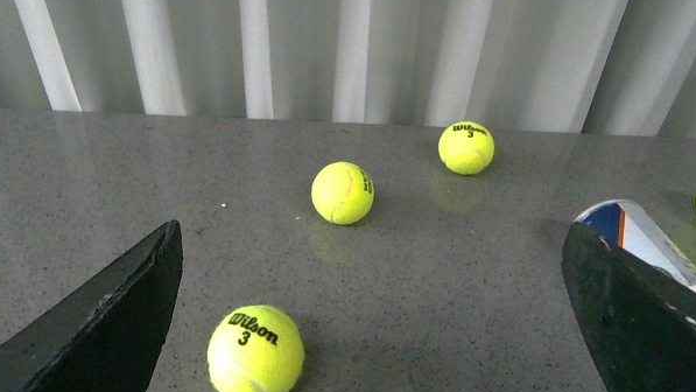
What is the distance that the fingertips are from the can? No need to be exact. I estimate 40 centimetres.
